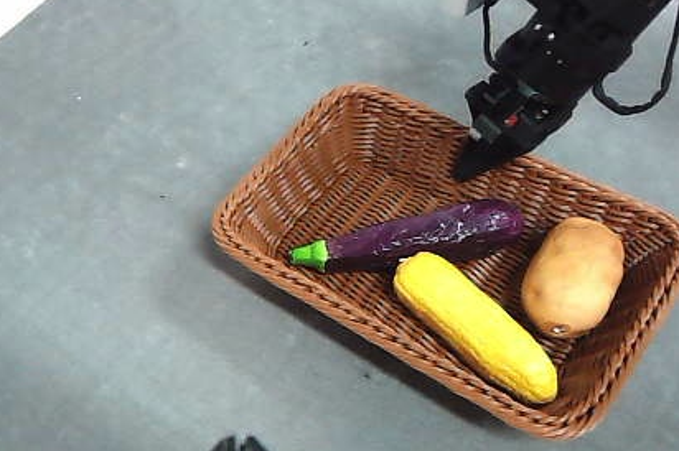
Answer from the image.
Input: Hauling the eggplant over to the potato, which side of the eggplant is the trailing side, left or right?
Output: Left.
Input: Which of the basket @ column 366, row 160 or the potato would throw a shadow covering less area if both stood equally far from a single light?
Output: The potato.
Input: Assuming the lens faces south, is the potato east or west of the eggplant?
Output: West.
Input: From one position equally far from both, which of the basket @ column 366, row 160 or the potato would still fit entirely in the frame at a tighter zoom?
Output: The potato.
